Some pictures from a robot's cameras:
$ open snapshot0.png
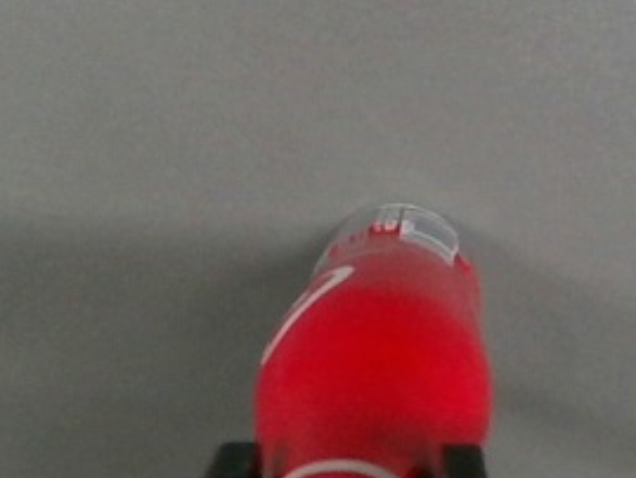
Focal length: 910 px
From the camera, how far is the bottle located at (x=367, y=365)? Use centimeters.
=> 16.7 cm.
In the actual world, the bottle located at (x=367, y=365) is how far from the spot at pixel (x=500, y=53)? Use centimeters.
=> 14.3 cm.
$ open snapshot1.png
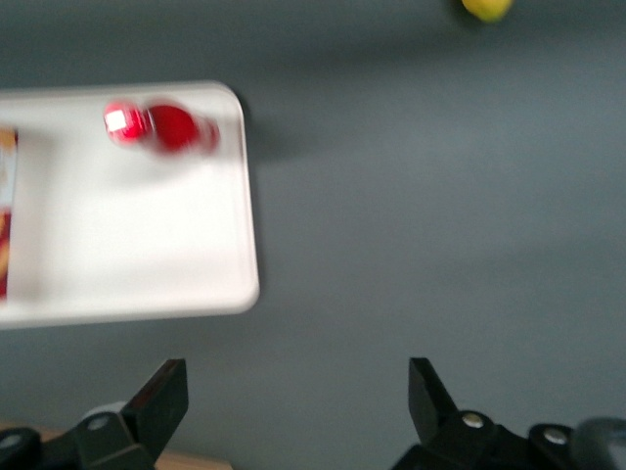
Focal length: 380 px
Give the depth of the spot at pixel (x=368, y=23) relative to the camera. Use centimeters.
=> 42.8 cm.
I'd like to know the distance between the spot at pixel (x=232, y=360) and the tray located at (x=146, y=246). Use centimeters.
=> 18.1 cm.
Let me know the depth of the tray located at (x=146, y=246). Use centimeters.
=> 45.2 cm.
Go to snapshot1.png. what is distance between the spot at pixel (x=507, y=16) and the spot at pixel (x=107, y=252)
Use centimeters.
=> 54.5 cm.
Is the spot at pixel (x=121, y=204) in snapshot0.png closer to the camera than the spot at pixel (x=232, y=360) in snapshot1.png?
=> Yes.
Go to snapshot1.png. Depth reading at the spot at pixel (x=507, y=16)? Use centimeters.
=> 43.0 cm.
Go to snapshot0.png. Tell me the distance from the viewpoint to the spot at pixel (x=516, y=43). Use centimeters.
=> 27.5 cm.
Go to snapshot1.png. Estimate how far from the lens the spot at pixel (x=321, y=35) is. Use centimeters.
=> 42.9 cm.
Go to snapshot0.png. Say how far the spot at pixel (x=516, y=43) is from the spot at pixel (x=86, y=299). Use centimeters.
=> 16.2 cm.
